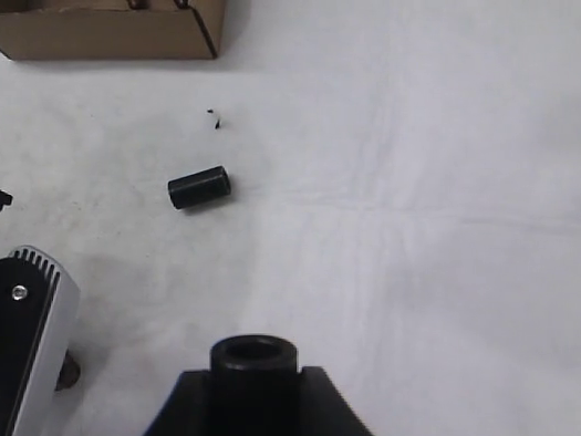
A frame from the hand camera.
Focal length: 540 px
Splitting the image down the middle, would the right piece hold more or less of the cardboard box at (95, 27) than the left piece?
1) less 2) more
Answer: 1) less
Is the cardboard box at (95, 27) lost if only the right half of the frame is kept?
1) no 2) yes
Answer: 2) yes
